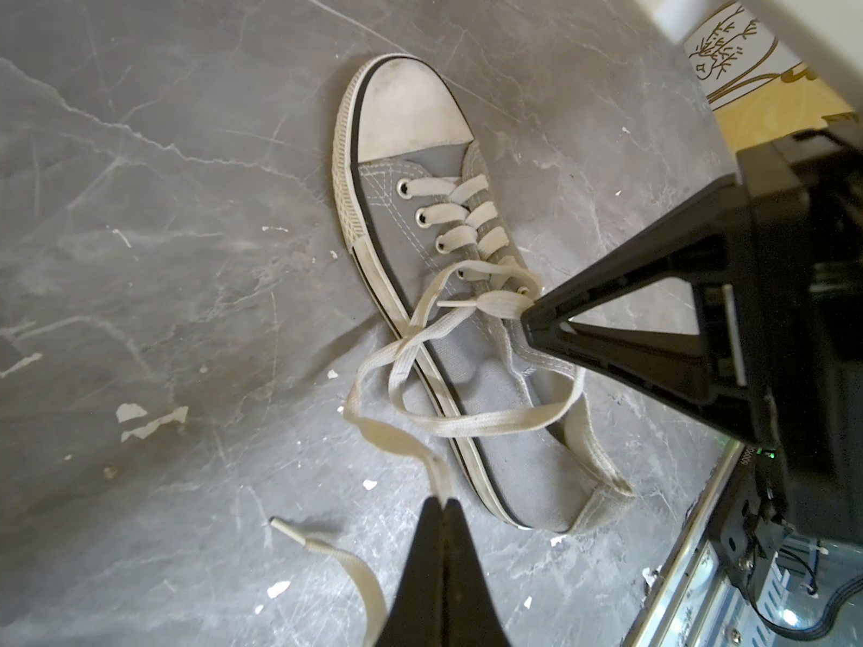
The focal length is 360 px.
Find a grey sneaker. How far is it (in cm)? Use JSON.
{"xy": [427, 236], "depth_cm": 18.6}
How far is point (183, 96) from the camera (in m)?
0.176
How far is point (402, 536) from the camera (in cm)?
18.9
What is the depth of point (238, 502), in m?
0.160
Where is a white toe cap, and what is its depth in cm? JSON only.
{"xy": [413, 117], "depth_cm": 18.3}
